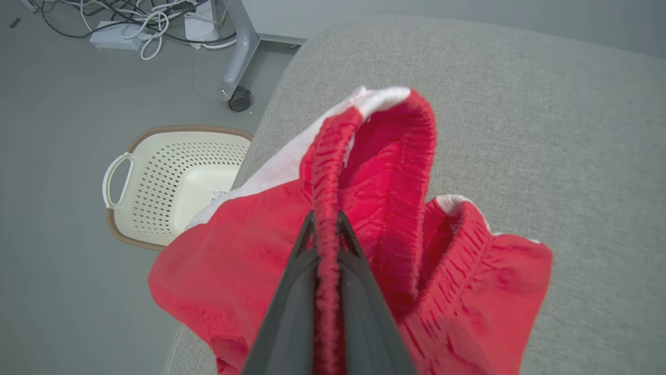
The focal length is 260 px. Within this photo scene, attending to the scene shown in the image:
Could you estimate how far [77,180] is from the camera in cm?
71.9

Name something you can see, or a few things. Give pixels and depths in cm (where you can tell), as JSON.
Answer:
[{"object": "garment", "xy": [250, 244]}, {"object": "caster", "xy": [240, 99], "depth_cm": 64.9}, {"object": "cream perforated basket", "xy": [172, 182], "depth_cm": 60.1}]

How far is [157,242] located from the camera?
0.48 m

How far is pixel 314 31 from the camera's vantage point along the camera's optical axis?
1.932 feet

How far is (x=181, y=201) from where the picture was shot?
61.1cm

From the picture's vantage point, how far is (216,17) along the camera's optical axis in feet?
2.64

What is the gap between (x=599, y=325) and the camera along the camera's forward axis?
5.64 inches

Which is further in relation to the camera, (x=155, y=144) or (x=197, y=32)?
(x=197, y=32)

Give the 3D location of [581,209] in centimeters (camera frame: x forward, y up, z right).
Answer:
(16.4, -0.7, 16.7)

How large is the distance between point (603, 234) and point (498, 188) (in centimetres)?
7.0

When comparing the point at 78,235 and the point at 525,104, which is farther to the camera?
the point at 78,235

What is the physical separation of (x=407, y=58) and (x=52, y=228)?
39.17 inches

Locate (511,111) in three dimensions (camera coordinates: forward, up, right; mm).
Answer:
(195, 69, 140)

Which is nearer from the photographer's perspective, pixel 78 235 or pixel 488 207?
pixel 488 207

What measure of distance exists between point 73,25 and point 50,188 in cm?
69.7

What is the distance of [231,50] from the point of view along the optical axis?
76.9 cm

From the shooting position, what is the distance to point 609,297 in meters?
0.15

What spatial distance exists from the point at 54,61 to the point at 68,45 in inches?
3.13
